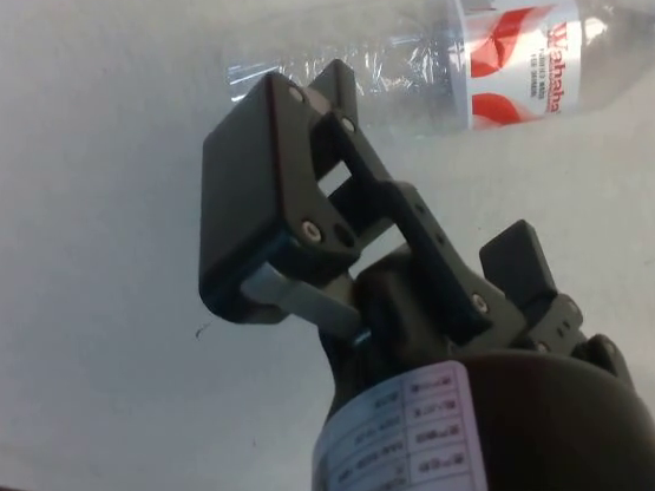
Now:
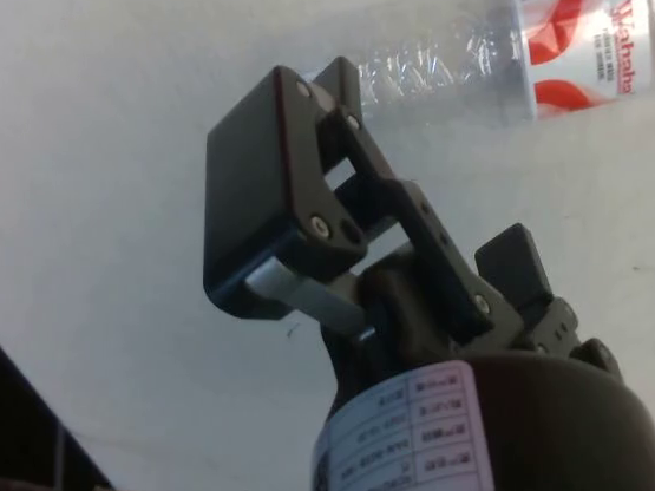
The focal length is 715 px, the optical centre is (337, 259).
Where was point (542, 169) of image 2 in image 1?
[468, 179]
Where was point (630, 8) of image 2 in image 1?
[565, 32]
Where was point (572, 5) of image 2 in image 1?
[513, 24]
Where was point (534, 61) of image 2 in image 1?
[473, 74]
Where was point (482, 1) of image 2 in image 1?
[425, 13]
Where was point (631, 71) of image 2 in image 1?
[561, 91]
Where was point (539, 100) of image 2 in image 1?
[475, 113]
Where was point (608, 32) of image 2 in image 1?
[543, 52]
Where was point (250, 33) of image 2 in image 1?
[196, 21]
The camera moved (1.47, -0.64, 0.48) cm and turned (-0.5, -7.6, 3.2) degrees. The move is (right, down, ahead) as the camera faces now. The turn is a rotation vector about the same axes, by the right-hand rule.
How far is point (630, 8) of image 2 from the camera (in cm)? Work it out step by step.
Match in image 1: (565, 32)
Lens distortion: small
Without the rotation = (565, 32) rotated by (0.5, 7.6, -3.2) degrees = (661, -3)
Shift in x = 661 − 630 = 31 px
Pixels from centre = 661 − 337 = 324 px
Depth = (focal length × move right − pixels from centre × move ahead) / shift = (715 × 1.47 − 324 × 0.48) / 31 = (1051.05 − 155.52) / 31 = 895.53 / 31 = 28.9 cm
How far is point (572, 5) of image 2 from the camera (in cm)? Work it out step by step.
Match in image 1: (513, 24)
Lens distortion: small
Without the rotation = (513, 24) rotated by (0.5, 7.6, -3.2) degrees = (604, -6)
Shift in x = 604 − 572 = 32 px
Pixels from centre = 604 − 337 = 267 px
Depth = (focal length × move right − pixels from centre × move ahead) / shift = (715 × 1.47 − 267 × 0.48) / 32 = (1051.05 − 128.16) / 32 = 922.89 / 32 = 28.8 cm
